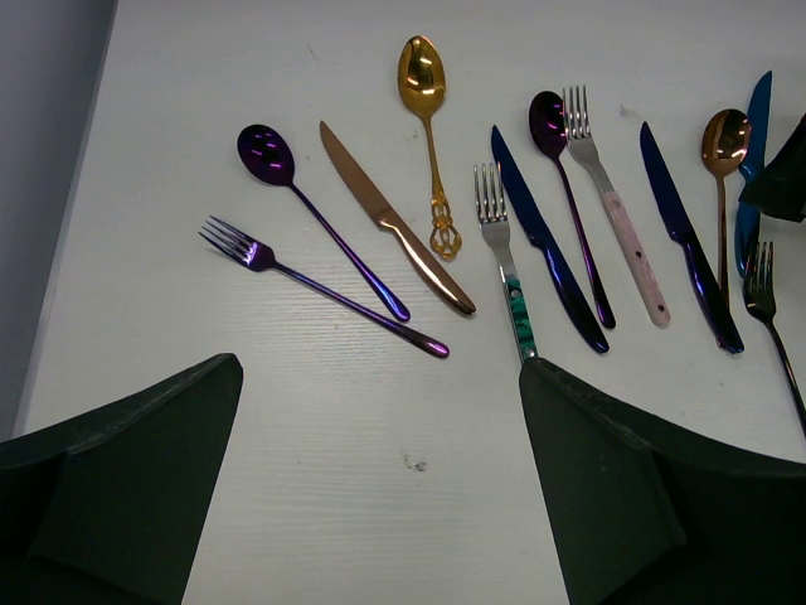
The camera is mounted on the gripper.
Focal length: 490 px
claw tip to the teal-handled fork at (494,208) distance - 0.29 m.
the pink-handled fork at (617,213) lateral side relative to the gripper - Right.
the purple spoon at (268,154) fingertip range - 0.30 m.
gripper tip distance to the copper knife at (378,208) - 0.27 m.
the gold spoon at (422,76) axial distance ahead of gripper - 0.34 m.
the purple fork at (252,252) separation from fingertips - 0.27 m.
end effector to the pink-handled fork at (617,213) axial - 0.23 m.
